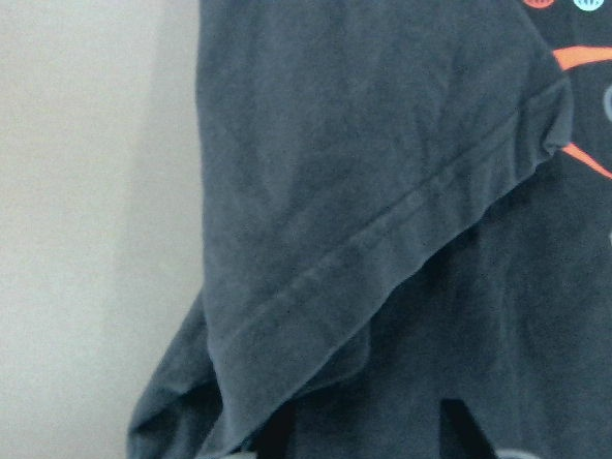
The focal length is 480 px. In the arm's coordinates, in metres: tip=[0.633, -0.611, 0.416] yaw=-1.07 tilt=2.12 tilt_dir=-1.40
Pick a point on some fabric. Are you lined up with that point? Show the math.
Fabric: pixel (403, 261)
Going straight down, the gripper lands at: (370, 421)
Gap right in the image ≈ 0.006 m
Gap up in the image ≈ -0.054 m, ignoring height (the point only appears above the landing spot because of the viewpoint)
Image right, in the arm's axes = (cos(yaw), sin(yaw)) = (cos(-1.07), sin(-1.07)) = (0.480, -0.877)
Image up, in the arm's axes = (-sin(yaw), cos(yaw)) = (0.877, 0.480)
Move = gap right × image right + gap up × image up = 0.006 × (0.480, -0.877) + (-0.054) × (0.877, 0.480) = (-0.044, -0.031) m
New position = tip + move = (0.633, -0.611) + (-0.044, -0.031) = (0.589, -0.642) m
Length of the move = √((-0.044)² + (-0.031)²) = 0.054 m
Lined up (within 0.02 m)? 0.054 ≥ 0.02, so no
